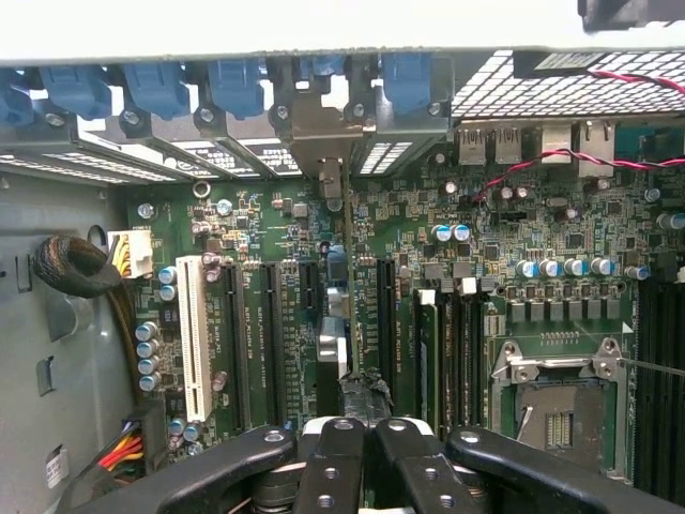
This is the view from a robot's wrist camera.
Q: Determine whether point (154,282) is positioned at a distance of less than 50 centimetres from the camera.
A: Yes.
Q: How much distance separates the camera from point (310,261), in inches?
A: 8.8 inches.
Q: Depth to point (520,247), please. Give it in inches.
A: 8.9 inches.
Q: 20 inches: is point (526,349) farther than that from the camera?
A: No.
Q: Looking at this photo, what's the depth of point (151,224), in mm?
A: 223 millimetres.
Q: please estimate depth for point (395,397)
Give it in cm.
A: 22.9 centimetres.
